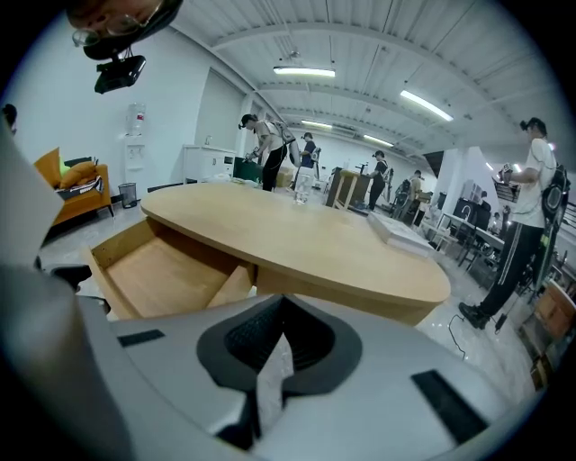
Quick check: how far is the spot at column 368, row 140 from the tabletop located at column 306, row 242? -> 6.01 m
What's the range from the camera to the tabletop located at column 306, row 242? -> 0.26 m
does the spot at column 337, row 143 exceed 10 m in distance from the camera -> Nope
How much distance separates the camera from the spot at column 368, row 140? -> 4.19 m
Can you tell how far the spot at column 165, row 256 is from the camera? -> 0.27 m
Could you work out the distance between the spot at column 165, row 256 and the spot at column 356, row 111? -> 5.12 m
Of the spot at column 356, row 111 and the spot at column 213, row 154, which has the smaller depth? -> The spot at column 213, row 154
